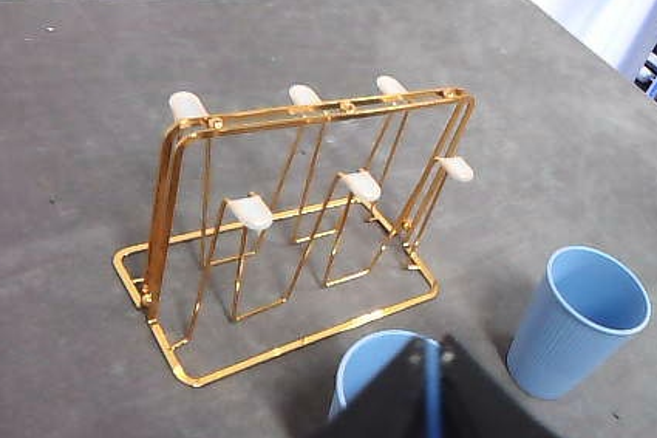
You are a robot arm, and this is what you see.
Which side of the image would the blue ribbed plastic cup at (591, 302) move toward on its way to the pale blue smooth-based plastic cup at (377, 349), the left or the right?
Left
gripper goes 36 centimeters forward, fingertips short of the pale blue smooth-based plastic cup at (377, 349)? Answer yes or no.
No
